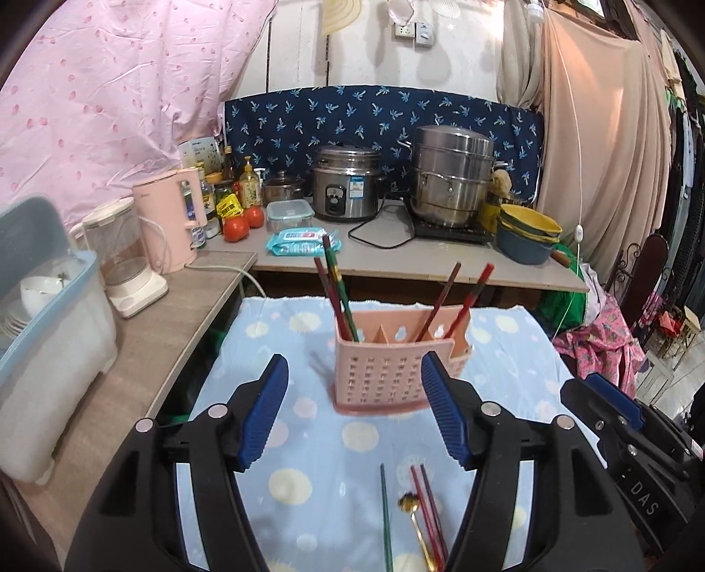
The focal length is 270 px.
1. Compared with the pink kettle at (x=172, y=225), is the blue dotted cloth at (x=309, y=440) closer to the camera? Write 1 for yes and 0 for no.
1
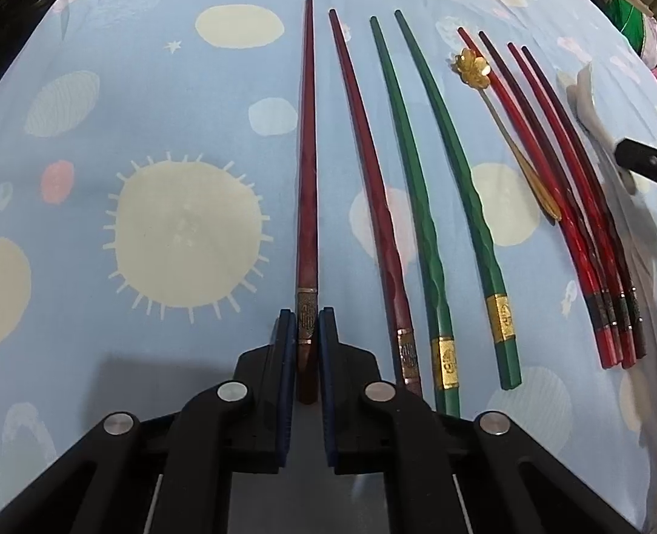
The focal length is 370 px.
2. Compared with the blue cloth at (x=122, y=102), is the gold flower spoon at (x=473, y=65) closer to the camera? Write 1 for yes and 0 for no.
0
